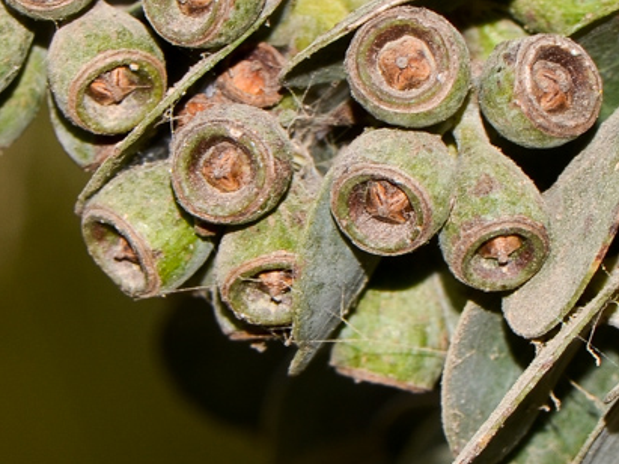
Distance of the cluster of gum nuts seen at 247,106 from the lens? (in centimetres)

13.5 cm.

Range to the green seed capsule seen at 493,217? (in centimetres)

12.8 cm.

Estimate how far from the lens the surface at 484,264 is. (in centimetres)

13.0 cm.

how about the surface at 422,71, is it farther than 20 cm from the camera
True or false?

False.

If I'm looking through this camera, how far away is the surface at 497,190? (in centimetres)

12.9 cm.

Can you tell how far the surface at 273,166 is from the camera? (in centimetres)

13.1 cm.

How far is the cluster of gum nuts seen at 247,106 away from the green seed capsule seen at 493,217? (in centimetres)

1.9 cm.

